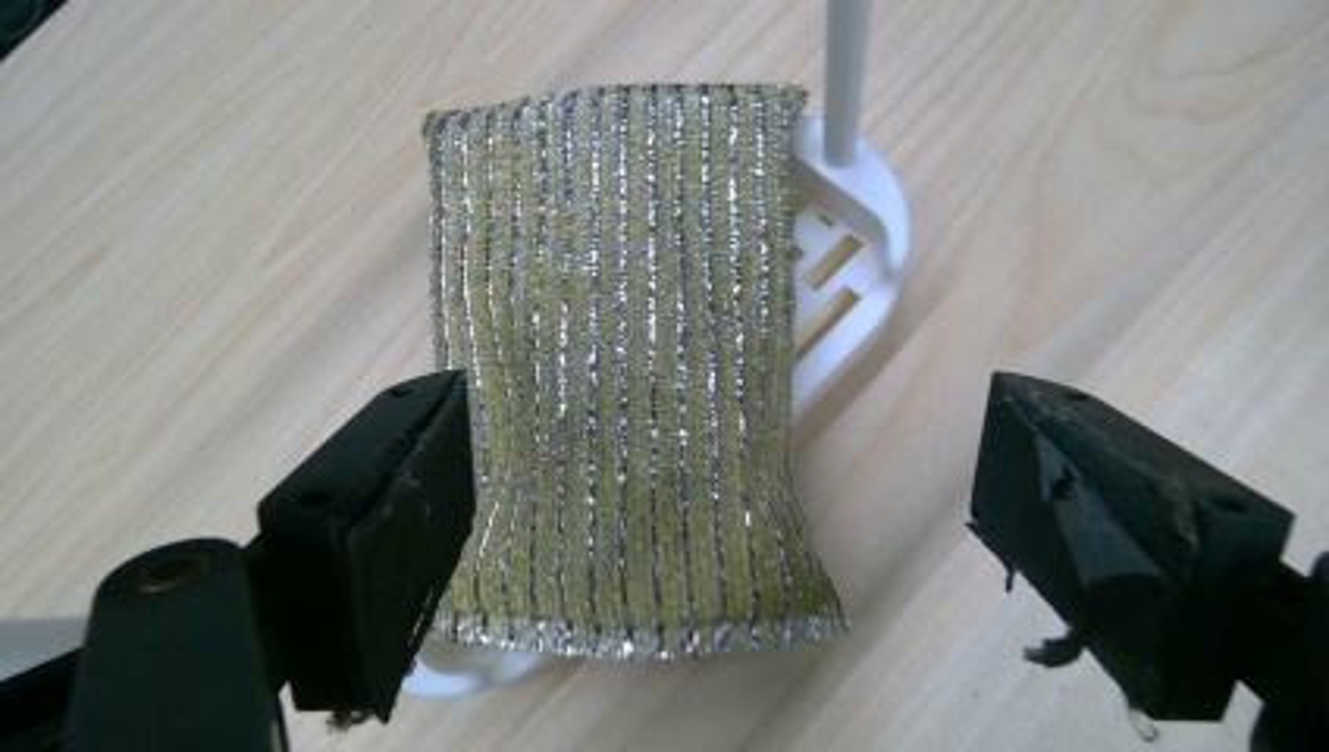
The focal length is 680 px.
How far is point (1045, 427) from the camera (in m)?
0.083
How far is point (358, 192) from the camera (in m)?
0.218
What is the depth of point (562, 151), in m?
0.149
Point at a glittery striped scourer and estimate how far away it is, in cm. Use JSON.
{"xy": [615, 242], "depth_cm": 14.6}
